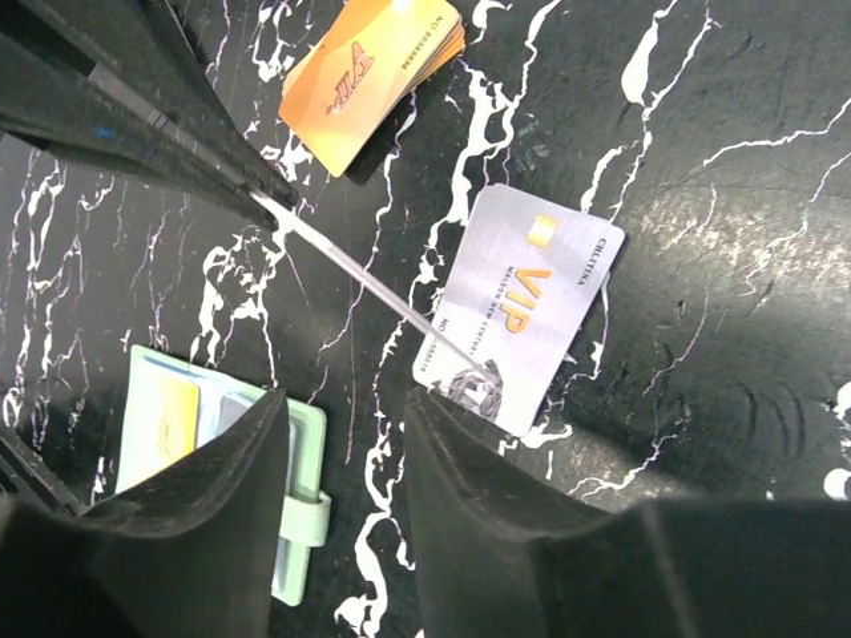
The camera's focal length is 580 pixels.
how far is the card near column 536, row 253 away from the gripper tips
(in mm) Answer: 108
